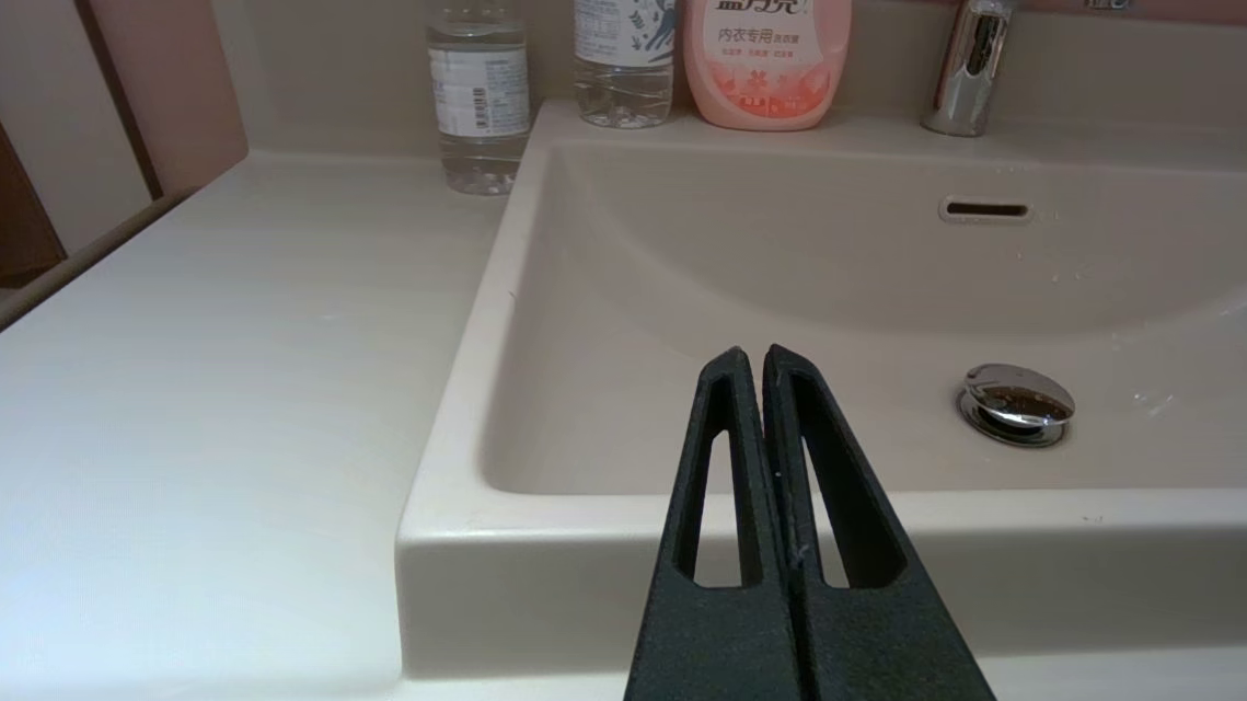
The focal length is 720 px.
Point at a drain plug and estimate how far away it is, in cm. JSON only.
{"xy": [1016, 403], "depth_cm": 42.2}
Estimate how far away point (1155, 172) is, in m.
0.476
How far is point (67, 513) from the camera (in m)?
0.248
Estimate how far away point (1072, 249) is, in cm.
48.6
